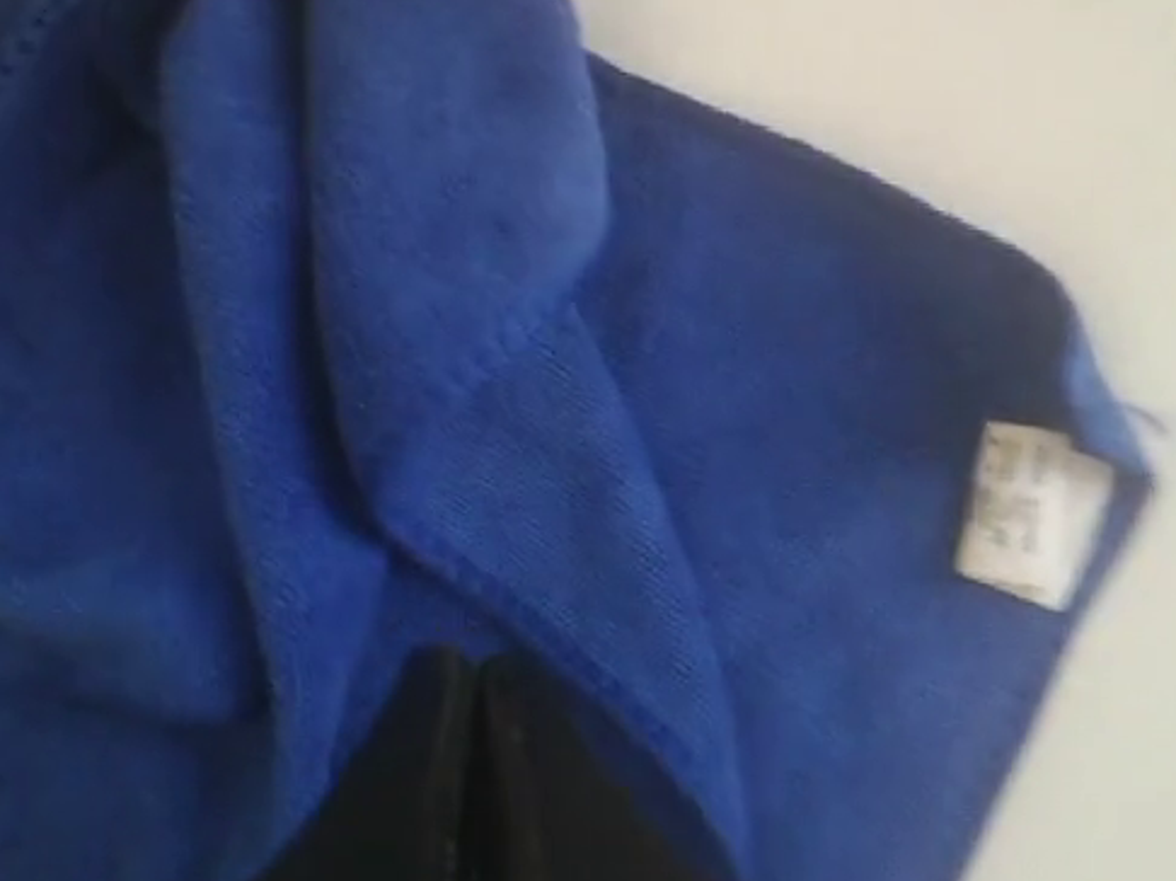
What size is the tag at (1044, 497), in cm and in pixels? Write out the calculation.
Physical size ~ 2.8 cm
Opposite edges: (1023, 599), (1058, 431)
Apparent size = sqrt((1058 - 1023)**2 + (599 - 431)**2) = 172 px
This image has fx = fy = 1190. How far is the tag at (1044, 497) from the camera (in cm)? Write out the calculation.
Distance from the camera = focal length * physical size / apparent size = 1190 * 2.8 / 172 = 19.4 cm
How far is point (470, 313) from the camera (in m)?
0.19
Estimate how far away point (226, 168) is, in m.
0.19
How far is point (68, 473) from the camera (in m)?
0.21
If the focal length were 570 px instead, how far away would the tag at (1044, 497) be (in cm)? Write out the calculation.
Distance from the camera = focal length * physical size / apparent size = 570 * 2.8 / 172 = 9.3 cm
